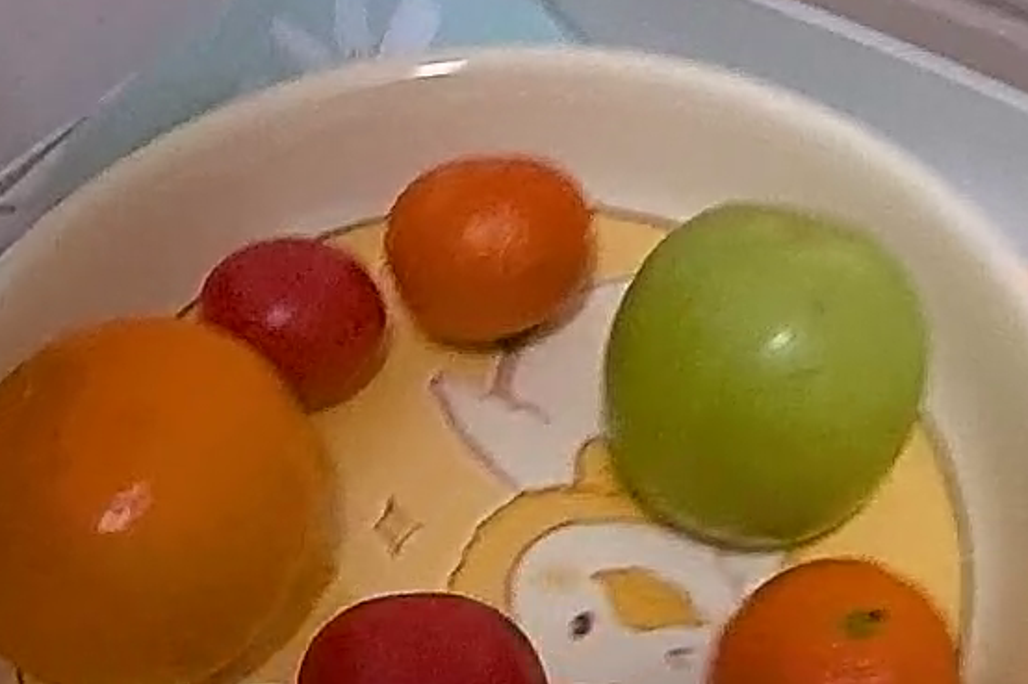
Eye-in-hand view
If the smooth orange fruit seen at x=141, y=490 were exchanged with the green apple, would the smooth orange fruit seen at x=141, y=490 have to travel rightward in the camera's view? yes
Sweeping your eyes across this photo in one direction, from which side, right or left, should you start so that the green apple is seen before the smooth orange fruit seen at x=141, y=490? right
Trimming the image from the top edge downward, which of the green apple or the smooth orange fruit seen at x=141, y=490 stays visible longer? the smooth orange fruit
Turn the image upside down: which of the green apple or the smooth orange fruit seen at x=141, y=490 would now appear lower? the green apple
